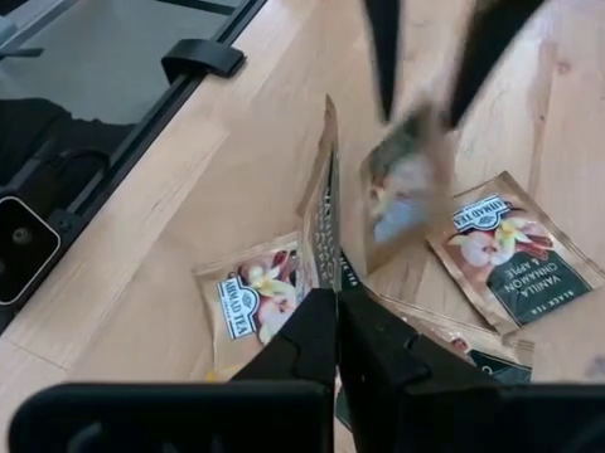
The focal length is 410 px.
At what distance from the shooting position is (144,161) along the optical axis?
0.25m

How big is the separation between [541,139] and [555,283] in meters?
0.10

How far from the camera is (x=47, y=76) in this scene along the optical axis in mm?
1562

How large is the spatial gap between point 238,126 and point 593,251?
21.3cm

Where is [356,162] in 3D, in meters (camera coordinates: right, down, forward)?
(0.032, -0.038, 0.245)

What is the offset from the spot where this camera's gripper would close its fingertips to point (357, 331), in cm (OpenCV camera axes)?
(0.2, 0.1, -3.0)

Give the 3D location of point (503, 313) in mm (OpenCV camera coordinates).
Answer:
(93, 41, 190)

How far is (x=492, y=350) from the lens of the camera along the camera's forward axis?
0.18 meters

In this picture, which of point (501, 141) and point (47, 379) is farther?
point (501, 141)

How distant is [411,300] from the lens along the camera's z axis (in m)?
0.20

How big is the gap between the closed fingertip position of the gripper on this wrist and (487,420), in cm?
7.2

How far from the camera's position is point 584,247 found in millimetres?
210

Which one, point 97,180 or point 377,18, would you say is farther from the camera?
point 97,180

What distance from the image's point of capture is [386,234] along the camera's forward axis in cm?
21.1

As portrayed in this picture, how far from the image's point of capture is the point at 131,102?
1.46 m

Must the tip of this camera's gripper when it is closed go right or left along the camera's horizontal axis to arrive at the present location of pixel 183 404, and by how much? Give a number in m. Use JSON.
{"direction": "left", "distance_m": 0.019}

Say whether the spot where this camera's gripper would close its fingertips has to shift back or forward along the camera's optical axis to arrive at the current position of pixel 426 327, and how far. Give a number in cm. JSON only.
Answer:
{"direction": "forward", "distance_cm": 7.9}

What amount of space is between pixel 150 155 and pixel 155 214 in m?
0.05

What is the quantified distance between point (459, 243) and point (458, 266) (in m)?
0.01

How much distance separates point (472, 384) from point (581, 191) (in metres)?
0.22

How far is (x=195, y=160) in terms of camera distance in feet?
0.83

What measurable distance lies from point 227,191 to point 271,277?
0.07 meters

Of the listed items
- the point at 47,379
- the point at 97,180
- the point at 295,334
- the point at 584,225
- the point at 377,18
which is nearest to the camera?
the point at 295,334

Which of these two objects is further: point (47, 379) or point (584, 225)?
point (584, 225)

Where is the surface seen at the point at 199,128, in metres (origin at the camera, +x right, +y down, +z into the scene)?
(-0.068, -0.064, 0.267)

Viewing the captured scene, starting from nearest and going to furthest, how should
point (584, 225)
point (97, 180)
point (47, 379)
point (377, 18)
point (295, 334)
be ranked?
point (295, 334) < point (377, 18) < point (47, 379) < point (584, 225) < point (97, 180)

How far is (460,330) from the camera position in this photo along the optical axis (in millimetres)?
189
